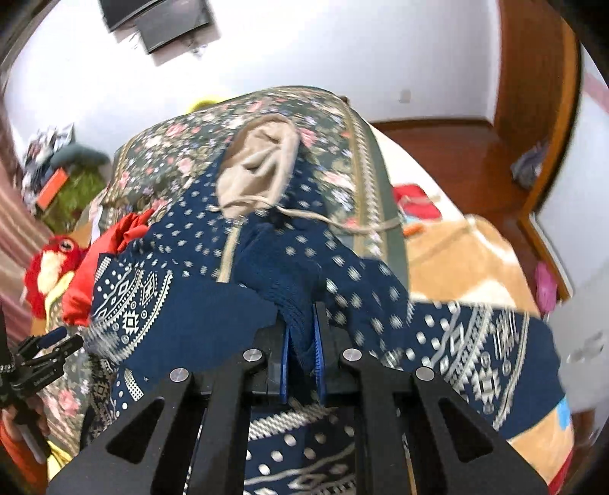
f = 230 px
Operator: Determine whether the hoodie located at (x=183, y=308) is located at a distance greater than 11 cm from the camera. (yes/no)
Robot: Yes
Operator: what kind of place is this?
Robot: a bedroom
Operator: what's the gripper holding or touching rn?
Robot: dark blue patterned fabric
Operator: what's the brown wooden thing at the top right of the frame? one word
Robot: door
